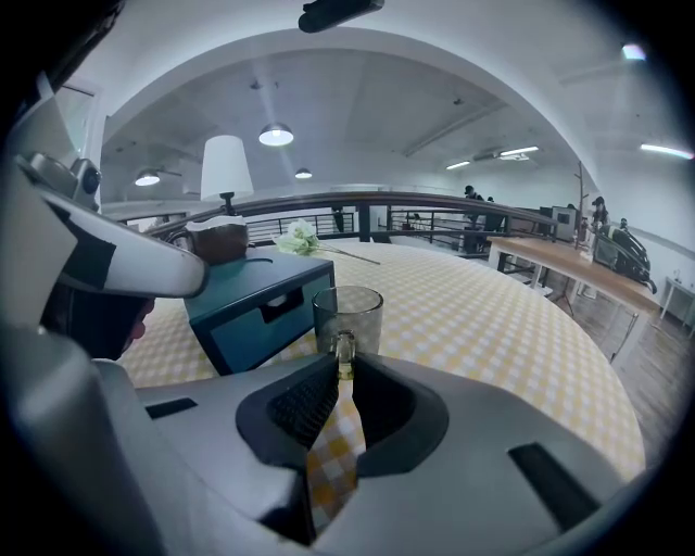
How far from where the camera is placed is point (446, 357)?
126 mm

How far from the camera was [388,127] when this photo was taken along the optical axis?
3180mm

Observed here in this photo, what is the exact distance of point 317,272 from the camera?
6.61 inches

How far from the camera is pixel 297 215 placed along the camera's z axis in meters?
5.16

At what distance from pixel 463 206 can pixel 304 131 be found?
4.23 meters

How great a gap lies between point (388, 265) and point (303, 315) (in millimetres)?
258

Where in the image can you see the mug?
(349, 313)

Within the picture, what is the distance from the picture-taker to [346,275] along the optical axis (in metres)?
0.32

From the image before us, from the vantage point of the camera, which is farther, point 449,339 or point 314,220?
point 314,220

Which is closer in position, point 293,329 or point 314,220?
point 293,329

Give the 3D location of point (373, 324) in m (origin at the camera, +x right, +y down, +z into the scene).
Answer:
(0.019, 0.037, 0.117)

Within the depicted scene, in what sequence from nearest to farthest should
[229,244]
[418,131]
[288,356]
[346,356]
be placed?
1. [346,356]
2. [288,356]
3. [229,244]
4. [418,131]

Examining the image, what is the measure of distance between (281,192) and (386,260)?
5536 millimetres

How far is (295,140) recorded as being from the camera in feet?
11.57

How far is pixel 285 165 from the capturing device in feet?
13.45

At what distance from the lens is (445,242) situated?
3291 millimetres

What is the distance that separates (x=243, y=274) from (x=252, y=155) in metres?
5.41

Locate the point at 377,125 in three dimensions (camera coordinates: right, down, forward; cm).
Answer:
(71.4, -359.0, 311.0)
